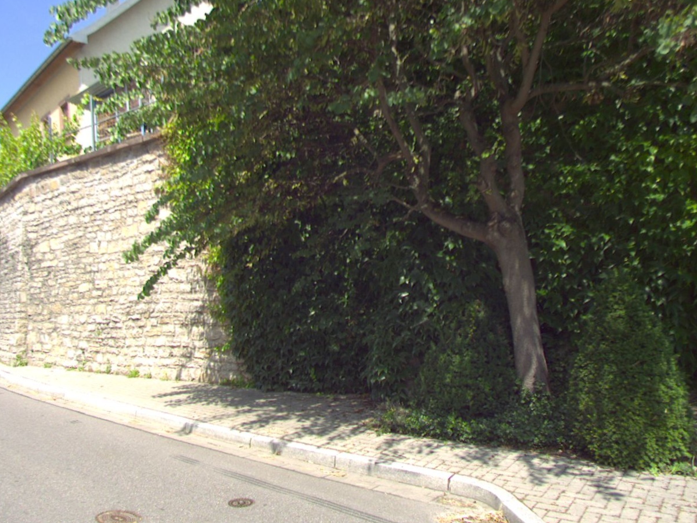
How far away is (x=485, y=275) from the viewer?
634 cm

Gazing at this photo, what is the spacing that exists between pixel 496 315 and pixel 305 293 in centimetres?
240

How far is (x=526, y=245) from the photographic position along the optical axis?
18.5 feet

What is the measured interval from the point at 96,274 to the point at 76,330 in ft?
4.00

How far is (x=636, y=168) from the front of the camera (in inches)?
253

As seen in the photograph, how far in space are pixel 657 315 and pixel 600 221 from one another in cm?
197

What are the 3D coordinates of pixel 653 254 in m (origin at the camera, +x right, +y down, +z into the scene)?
(3.20, -0.06, 6.35)

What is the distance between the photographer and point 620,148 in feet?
21.7

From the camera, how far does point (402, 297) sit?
657cm

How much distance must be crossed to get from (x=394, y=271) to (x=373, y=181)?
3.40ft

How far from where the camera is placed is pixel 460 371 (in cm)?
573

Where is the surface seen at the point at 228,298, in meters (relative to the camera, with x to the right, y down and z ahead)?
(-1.82, 0.54, 8.64)

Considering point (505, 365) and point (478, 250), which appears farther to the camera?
point (478, 250)

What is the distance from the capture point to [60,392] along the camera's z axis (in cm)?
870

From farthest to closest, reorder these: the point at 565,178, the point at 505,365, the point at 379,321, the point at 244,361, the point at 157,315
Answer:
1. the point at 157,315
2. the point at 244,361
3. the point at 379,321
4. the point at 565,178
5. the point at 505,365

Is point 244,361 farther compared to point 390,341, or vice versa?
point 244,361

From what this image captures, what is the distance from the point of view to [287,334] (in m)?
7.89

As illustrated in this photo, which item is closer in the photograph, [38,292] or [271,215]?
[271,215]

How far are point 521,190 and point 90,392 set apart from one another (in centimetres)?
689

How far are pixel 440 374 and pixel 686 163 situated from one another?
10.8ft

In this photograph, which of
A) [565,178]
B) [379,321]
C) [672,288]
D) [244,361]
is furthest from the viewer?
[244,361]

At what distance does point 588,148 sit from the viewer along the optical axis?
6726 millimetres

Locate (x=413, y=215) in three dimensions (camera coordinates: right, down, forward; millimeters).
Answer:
(731, -511, 6732)
